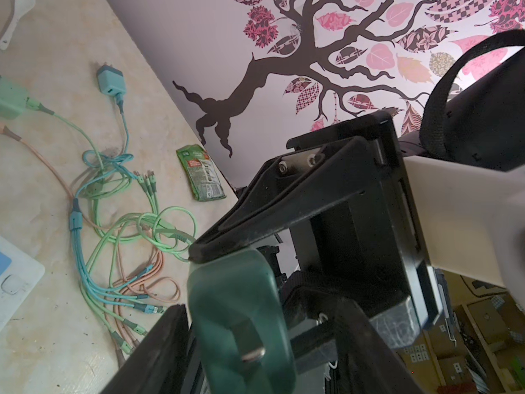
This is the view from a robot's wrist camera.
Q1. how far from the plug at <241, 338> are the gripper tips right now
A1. 1.4 cm

